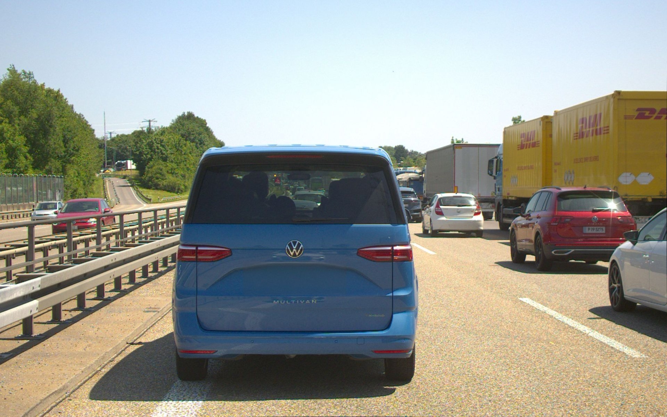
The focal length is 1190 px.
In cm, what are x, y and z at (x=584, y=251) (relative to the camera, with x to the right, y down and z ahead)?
(469, 87, 2209)

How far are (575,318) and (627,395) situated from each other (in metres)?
5.48

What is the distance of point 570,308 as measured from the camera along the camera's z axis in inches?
615

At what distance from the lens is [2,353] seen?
405 inches

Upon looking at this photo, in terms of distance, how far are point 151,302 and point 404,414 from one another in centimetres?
767

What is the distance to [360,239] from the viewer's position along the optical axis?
28.8 ft

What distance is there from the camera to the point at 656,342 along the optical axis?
12146mm

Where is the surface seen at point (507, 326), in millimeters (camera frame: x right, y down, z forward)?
(1999, 1371, 13498)

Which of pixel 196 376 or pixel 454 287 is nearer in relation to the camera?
pixel 196 376

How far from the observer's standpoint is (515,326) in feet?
44.3

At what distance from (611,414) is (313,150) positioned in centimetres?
294

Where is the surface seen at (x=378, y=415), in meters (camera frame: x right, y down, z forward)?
(0.33, 1.44, 8.18)

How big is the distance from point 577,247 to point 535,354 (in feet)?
36.8

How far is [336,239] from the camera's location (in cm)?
877

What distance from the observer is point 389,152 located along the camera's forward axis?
31.1 ft

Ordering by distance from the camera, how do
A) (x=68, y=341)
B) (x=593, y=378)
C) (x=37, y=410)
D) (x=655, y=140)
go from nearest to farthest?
(x=37, y=410) → (x=593, y=378) → (x=68, y=341) → (x=655, y=140)

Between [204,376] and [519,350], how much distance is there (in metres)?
3.66

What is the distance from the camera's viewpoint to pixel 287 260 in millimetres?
8753

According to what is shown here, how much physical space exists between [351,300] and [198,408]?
1359 mm

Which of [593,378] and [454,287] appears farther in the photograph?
[454,287]

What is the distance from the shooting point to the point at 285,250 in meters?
8.67

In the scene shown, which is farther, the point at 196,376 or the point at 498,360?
the point at 498,360

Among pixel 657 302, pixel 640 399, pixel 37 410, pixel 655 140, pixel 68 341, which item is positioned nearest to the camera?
pixel 37 410
